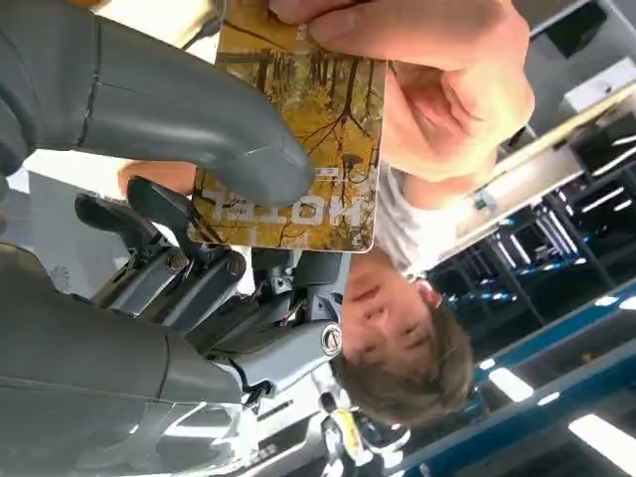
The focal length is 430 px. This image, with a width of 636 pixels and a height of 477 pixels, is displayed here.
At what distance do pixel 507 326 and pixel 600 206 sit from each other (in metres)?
1.941

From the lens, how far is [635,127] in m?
2.559

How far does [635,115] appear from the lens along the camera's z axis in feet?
8.362

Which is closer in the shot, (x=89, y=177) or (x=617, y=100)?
(x=89, y=177)

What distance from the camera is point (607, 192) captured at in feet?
18.207

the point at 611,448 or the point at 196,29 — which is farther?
the point at 611,448

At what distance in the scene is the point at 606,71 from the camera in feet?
7.428

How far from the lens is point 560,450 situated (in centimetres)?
316.7

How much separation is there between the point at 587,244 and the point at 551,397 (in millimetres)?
2923

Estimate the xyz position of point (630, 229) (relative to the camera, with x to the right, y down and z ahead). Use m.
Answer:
(3.881, -0.116, 5.426)

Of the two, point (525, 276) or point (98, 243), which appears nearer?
point (98, 243)

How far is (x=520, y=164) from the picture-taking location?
2612 millimetres

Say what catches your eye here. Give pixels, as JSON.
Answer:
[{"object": "card", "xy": [298, 129]}]

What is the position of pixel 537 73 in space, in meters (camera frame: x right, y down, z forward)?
(1.284, -0.971, 2.555)

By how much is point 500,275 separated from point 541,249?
62.0 centimetres

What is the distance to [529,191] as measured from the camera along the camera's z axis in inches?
106.66

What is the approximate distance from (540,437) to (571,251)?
305.2 cm

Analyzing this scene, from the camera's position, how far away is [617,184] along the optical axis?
5.456 metres
